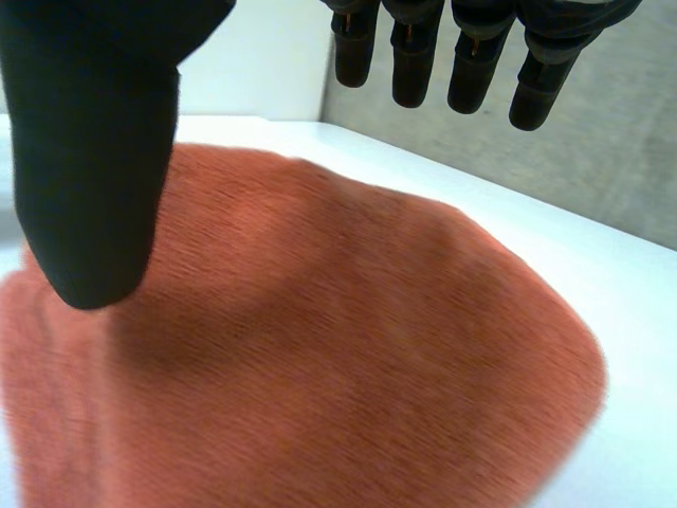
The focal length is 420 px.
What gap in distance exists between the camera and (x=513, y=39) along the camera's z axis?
23.53 inches
